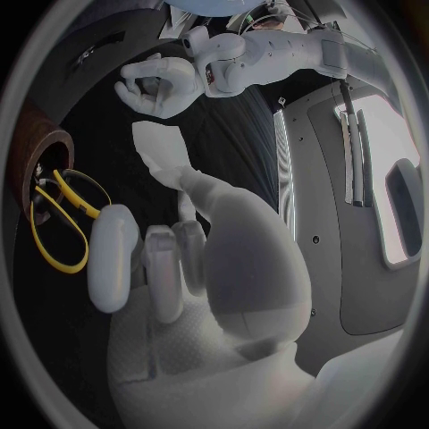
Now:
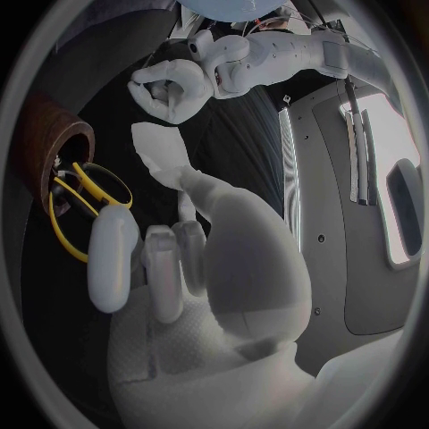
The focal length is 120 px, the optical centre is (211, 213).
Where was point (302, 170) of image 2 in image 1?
[297, 172]
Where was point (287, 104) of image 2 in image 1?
[282, 106]
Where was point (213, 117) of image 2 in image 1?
[206, 118]
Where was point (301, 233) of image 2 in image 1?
[296, 235]
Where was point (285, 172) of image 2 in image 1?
[280, 176]
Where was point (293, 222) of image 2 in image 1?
[289, 226]
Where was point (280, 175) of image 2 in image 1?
[274, 178]
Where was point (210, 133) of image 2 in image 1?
[203, 134]
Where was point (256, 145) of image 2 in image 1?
[251, 146]
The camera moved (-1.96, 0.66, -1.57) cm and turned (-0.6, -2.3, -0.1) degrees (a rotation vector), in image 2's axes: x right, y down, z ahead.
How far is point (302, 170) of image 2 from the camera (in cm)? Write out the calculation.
Same point in image 1: (297, 172)
Lens distortion: too large to triangulate
Estimated depth ≈ 143.0 cm
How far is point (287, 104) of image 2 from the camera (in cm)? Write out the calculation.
Same point in image 1: (282, 106)
Lens distortion: too large to triangulate
Estimated depth ≈ 194.2 cm
